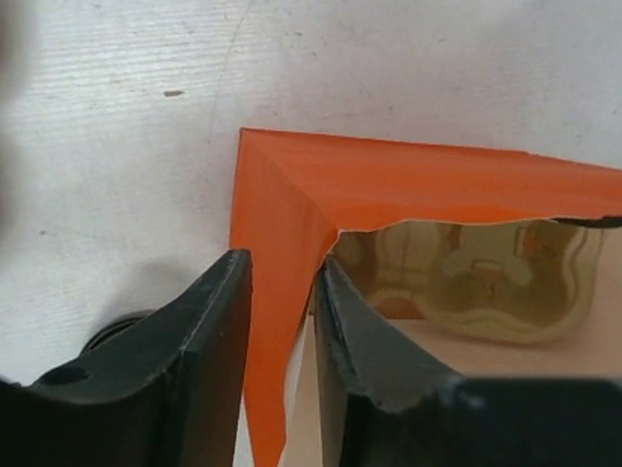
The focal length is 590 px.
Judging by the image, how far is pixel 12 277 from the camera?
1.260 feet

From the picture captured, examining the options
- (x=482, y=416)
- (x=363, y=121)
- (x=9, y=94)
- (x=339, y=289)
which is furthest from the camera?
(x=363, y=121)

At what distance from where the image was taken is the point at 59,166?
374mm

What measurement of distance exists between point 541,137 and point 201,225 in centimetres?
25.4

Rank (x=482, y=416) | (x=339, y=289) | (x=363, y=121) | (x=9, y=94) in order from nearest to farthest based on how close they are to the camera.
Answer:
(x=482, y=416), (x=339, y=289), (x=9, y=94), (x=363, y=121)

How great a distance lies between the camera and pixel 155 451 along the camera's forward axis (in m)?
0.062

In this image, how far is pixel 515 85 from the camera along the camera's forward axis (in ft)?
1.377

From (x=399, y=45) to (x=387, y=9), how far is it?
0.025m

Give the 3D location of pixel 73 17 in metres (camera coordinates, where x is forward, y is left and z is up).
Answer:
(0.356, 0.147, 0.134)

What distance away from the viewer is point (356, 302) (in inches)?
4.30

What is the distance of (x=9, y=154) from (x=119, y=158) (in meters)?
0.067

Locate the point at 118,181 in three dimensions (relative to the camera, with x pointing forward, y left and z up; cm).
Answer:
(38.3, 12.6, 3.4)

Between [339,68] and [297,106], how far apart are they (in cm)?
3.8

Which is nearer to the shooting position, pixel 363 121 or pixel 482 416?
pixel 482 416

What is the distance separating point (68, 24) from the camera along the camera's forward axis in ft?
1.168

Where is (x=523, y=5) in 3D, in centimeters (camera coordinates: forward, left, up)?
(40.8, -14.9, 16.0)

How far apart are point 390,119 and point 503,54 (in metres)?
0.094

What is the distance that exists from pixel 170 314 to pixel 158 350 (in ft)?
0.053

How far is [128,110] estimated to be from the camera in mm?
375

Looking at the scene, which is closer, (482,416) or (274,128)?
(482,416)

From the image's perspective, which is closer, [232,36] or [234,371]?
[234,371]

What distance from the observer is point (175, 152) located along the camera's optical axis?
1.268ft

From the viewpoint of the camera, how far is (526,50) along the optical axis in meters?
0.416
